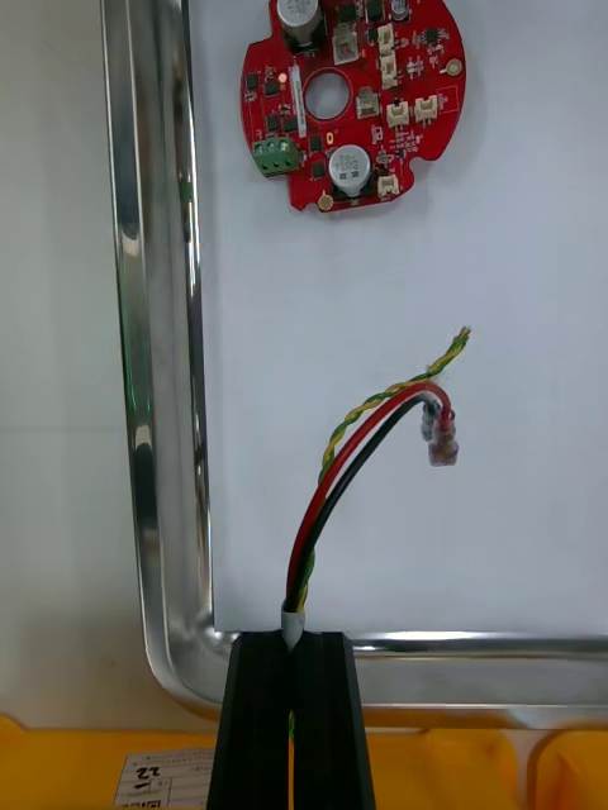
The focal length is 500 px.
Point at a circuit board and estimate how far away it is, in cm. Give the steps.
Location: (355, 95)
Endpoints: (241, 106), (461, 106)
Size in the image = 461 - 241 = 220 px
Real size ≈ 9.0 cm
Distance from the camera = focal length · real size / size in the image = 500 · 9.0 / 220 = 20.5 cm
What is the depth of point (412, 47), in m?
0.192
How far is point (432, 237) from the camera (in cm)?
21.4
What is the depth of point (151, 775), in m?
0.230
